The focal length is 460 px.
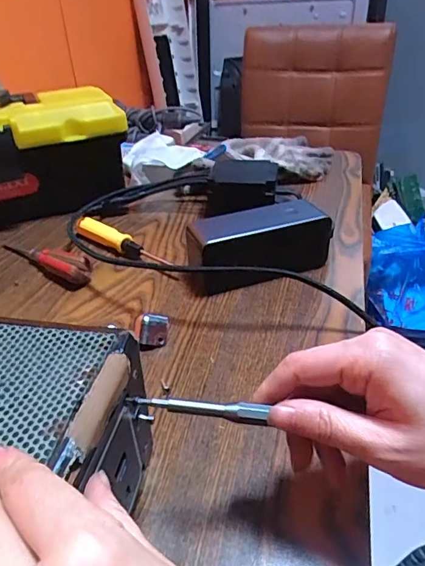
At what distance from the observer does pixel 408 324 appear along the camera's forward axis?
1.288 meters

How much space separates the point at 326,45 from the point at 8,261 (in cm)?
103.5

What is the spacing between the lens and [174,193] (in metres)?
0.595

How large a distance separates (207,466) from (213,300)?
6.57 inches

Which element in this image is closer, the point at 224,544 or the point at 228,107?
the point at 224,544

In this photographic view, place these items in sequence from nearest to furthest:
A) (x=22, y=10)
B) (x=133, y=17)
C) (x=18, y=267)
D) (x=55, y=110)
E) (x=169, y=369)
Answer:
(x=169, y=369) → (x=18, y=267) → (x=55, y=110) → (x=22, y=10) → (x=133, y=17)

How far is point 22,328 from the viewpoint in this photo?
9.35 inches

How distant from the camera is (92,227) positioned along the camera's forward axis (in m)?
0.509

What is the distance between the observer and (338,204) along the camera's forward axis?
1.881 ft

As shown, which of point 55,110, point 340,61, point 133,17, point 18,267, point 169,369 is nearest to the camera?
point 169,369

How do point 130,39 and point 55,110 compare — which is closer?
point 55,110

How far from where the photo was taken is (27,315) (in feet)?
1.310

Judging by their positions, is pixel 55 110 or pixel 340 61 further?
pixel 340 61

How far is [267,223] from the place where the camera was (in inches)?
16.37

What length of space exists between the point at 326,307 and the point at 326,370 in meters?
0.192

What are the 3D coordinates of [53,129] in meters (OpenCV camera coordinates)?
(-0.176, -0.169, 0.510)

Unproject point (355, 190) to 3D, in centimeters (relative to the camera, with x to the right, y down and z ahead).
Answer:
(18.7, -12.0, 60.3)

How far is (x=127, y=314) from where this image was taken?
398 millimetres

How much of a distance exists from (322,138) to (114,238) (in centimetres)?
94.9

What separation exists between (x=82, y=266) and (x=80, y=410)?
258 millimetres

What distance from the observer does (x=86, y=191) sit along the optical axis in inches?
22.19

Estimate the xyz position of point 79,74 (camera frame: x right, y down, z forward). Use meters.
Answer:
(-0.530, -0.833, 1.855)

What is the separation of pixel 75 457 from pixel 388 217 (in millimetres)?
1412
